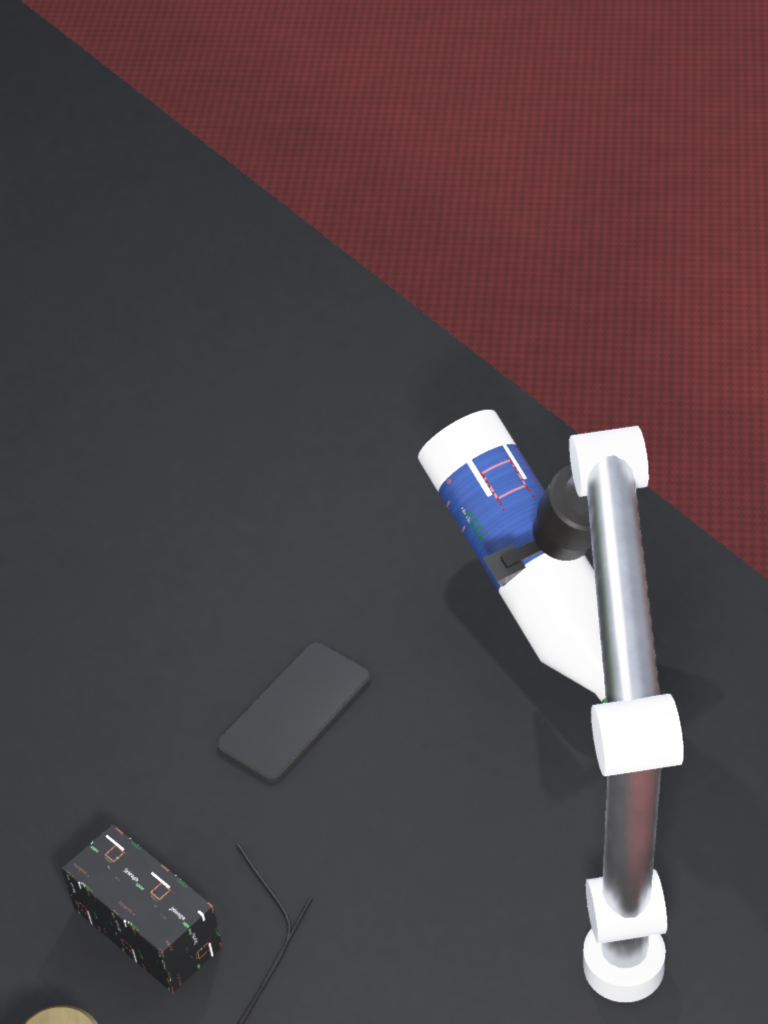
Measure the bottle at (x=506, y=518) to the phone at (x=293, y=711), straight line. Use m.
about 0.28 m

Measure the box at (x=143, y=907) to the spot at (x=166, y=944), straight line. Use m.
about 0.04 m

Measure the spot at (x=82, y=850) to the spot at (x=647, y=532), straight line. Use m.
about 0.68 m

